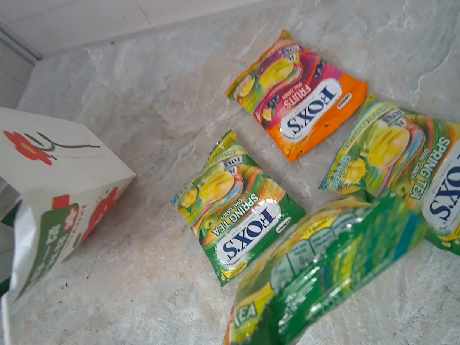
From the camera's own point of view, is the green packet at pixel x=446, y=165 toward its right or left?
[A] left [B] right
B
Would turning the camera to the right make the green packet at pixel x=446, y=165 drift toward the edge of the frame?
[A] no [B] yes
A
